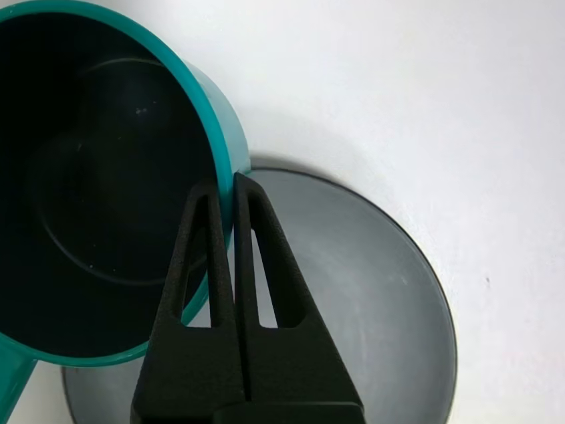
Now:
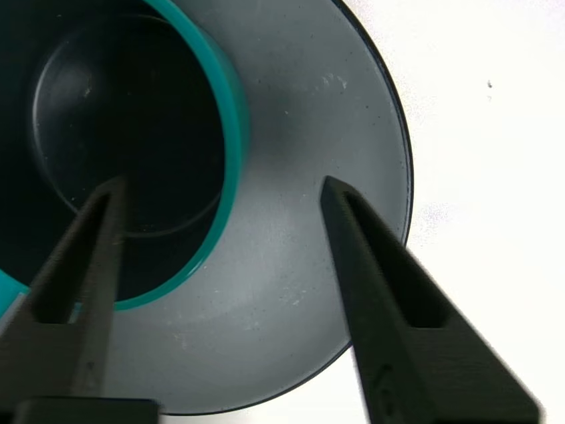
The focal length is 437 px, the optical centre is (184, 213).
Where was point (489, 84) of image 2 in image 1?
[487, 278]
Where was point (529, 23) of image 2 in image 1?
[505, 241]
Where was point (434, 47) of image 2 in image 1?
[449, 252]
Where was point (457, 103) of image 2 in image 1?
[468, 289]
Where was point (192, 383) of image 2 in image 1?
out of view
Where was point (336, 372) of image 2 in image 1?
out of view
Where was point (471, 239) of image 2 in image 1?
[487, 385]
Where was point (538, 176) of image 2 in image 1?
[525, 339]
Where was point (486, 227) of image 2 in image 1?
[496, 375]
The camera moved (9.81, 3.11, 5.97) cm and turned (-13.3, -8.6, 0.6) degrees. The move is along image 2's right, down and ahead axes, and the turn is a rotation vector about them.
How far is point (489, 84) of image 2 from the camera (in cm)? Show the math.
In image 1: (487, 278)
Lens distortion: small
Without the rotation = (487, 278) rotated by (13.3, 8.6, -0.6) degrees = (594, 174)
Disparity in x = 594 - 489 = 105 px
Pixels from centre = 594 - 184 = 410 px
Depth = (focal length · move right - pixels from centre · move ahead) / disparity = (437 · 9.81 - 410 · 5.97) / 105 = (4286.97 - 2447.7) / 105 = 1839.27 / 105 = 17.5 cm
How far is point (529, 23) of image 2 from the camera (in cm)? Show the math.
In image 1: (505, 241)
Lens distortion: small
Without the rotation = (505, 241) rotated by (13.3, 8.6, -0.6) degrees = (625, 131)
Disparity in y = 131 - 23 = 108 px
Pixels from centre = 131 - 213 = -82 px
Depth = (focal length · move down - pixels from centre · move ahead) / disparity = (437 · 3.11 - (-82) · 5.97) / 108 = (1359.07 - (-489.54)) / 108 = 1848.61 / 108 = 17.1 cm
